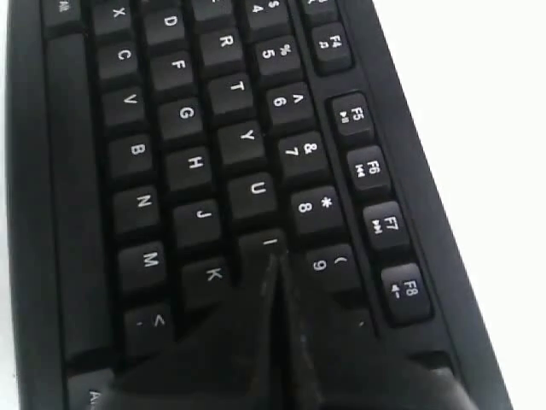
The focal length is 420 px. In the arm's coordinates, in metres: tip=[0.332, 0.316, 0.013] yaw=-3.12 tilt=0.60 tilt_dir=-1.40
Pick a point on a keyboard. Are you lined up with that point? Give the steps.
Keyboard: at (198, 136)
Going straight down, the gripper lands at: (278, 305)
Gap right in the image ≈ -0.027 m
Gap up in the image ≈ 0.054 m
Image right, in the arm's axes = (cos(yaw), sin(yaw)) = (cos(-3.12), sin(-3.12)) = (-1.000, -0.022)
Image up, in the arm's axes = (-sin(yaw), cos(yaw)) = (0.022, -1.000)
Move = gap right * image right + gap up * image up = -0.027 * (-1.000, -0.022) + 0.054 * (0.022, -1.000) = (0.028, -0.053) m
Goal = tip + move = (0.332, 0.316) + (0.028, -0.053) = (0.360, 0.263) m
Length of the move = sqrt(0.028^2 + (-0.053)^2) = 0.060 m
Lined up (within 0.02 m)? 0.060 >= 0.02, so no
